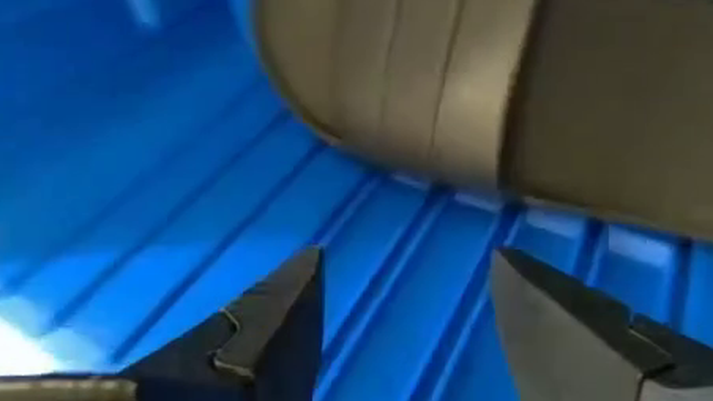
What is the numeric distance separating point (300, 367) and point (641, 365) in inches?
1.89

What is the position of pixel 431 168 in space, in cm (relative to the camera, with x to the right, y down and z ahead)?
(3.0, -1.3, 20.2)

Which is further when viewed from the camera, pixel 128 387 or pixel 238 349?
pixel 238 349

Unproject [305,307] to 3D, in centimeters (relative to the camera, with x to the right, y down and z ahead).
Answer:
(-0.8, 1.7, 8.3)

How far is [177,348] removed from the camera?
6.4 cm

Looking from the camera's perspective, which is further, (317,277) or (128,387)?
(317,277)

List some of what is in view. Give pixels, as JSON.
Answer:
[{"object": "black slide", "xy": [557, 101]}]

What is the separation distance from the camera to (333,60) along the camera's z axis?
21.4 cm

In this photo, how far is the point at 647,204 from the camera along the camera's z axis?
7.15 inches

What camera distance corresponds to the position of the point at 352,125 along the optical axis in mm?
218

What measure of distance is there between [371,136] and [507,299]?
4.98 inches

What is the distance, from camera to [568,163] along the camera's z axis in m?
0.188

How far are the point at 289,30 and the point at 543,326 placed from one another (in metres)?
0.182

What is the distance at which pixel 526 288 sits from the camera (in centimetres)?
8.8

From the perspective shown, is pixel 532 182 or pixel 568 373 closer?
pixel 568 373

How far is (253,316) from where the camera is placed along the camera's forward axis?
7.2cm

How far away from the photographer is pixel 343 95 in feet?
0.707
